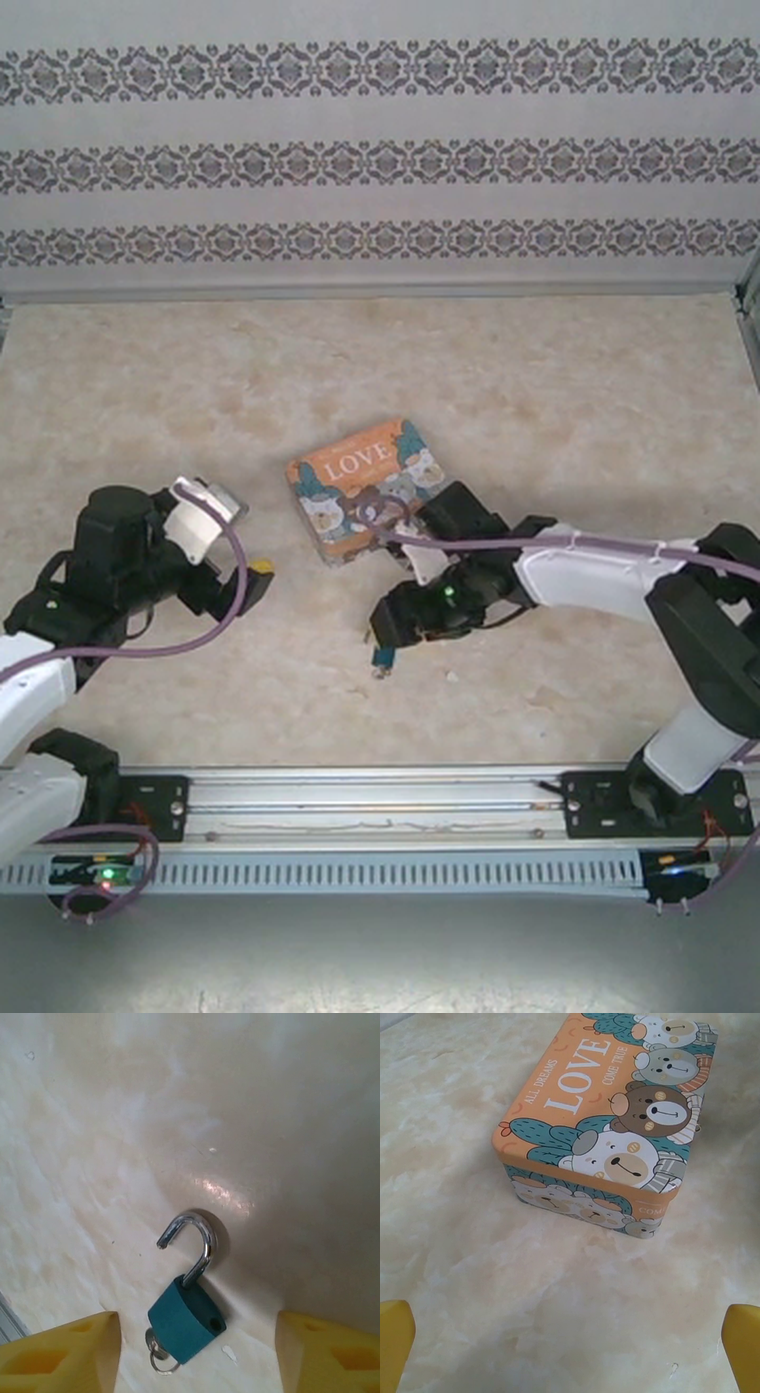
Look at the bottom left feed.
Question: Please tell me the depth of the padlock near (187, 1315) as seen from the camera. A rough figure will do.
Answer: Roughly 106 millimetres.

Question: How far left/right must the TCP travel to sit in line with the padlock near (187, 1315)? A rough figure will do.
Answer: 4 millimetres to the left.

